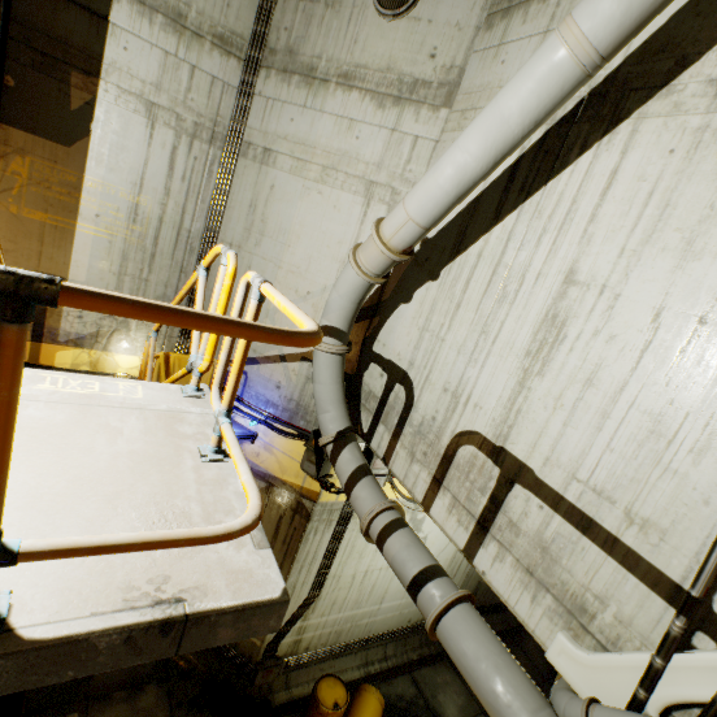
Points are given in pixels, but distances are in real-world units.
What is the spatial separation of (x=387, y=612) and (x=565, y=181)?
1073 cm

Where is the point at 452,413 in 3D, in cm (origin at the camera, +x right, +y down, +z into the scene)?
(122, 72, 536)

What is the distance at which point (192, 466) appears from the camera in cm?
281

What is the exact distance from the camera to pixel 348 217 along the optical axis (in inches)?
282

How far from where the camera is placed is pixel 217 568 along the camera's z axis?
6.93 feet

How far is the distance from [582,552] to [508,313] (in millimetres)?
2582

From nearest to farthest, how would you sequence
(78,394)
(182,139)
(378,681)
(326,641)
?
(78,394)
(182,139)
(326,641)
(378,681)

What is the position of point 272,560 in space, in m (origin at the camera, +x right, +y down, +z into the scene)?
(-0.48, 1.12, 2.28)

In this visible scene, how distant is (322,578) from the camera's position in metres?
8.94

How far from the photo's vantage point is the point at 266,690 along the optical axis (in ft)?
31.1

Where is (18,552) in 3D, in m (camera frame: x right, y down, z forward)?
(-1.22, 0.70, 1.50)

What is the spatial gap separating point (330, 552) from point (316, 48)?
9479mm

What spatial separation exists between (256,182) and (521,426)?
6.42 meters

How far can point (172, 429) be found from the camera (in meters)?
3.15

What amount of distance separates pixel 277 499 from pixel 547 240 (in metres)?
6.75

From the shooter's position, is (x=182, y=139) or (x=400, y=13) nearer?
(x=400, y=13)

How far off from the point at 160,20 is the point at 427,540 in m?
11.8

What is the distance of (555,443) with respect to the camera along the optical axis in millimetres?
4162

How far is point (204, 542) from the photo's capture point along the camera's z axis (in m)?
1.87

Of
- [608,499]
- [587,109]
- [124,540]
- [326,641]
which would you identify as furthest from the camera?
[326,641]

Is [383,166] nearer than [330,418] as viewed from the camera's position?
No

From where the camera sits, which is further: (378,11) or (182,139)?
(182,139)

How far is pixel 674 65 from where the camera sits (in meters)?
3.80
